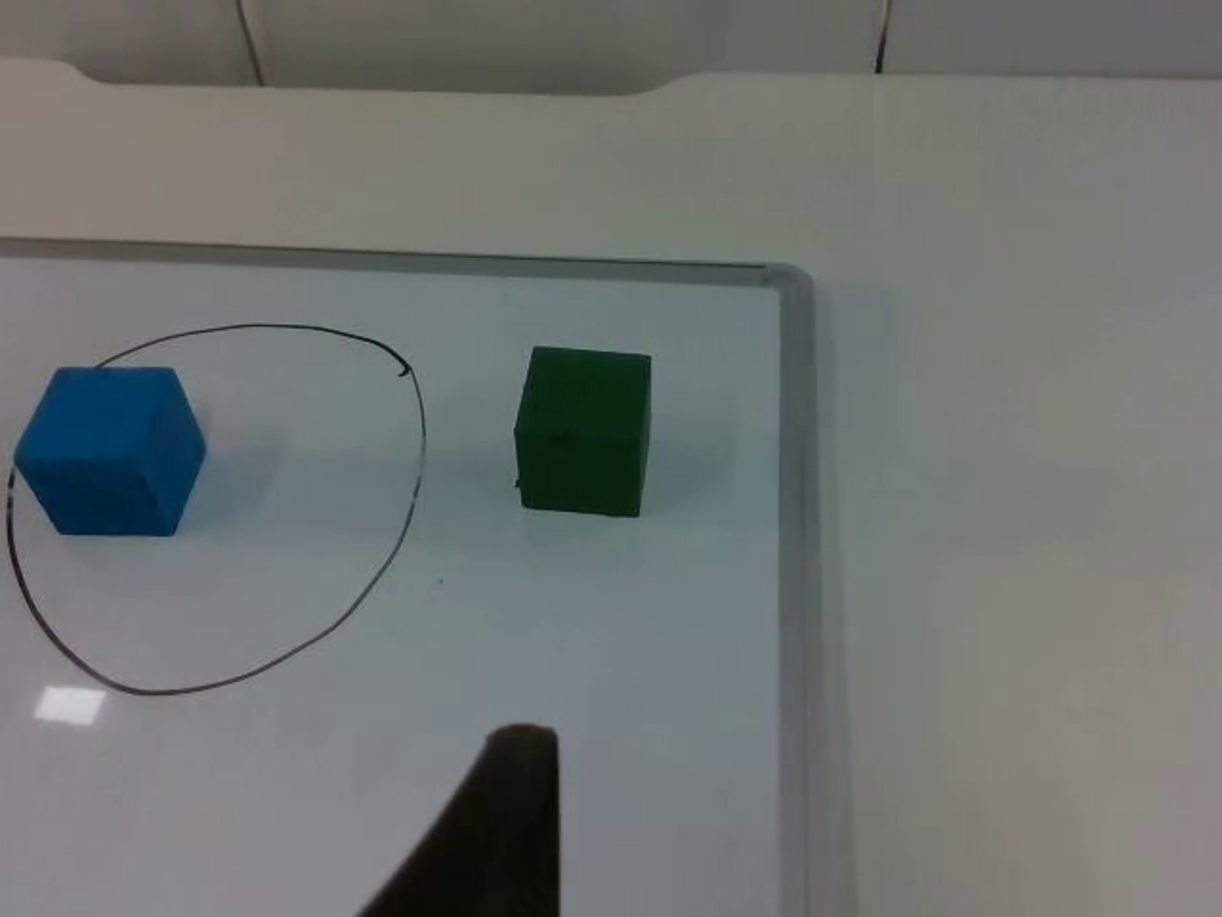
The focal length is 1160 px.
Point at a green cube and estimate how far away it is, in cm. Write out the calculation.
Pixel: (583, 426)
Edge pixels: (576, 510), (588, 350)
Size in the image = √((588 - 576)² + (510 - 350)²) = 160 px
Actual size ≈ 6.6 cm
Distance from the camera = focal length × actual size / size in the image = 1160 × 6.6 / 160 = 47.9 cm
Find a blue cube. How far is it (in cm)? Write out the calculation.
Pixel: (109, 449)
Edge pixels: (109, 367), (109, 535)
Size in the image = 535 - 367 = 168 px
Actual size ≈ 6.9 cm
Distance from the camera = focal length × actual size / size in the image = 1160 × 6.9 / 168 = 47.6 cm
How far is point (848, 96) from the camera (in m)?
0.701
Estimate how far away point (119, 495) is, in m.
0.465
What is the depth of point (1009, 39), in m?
0.713
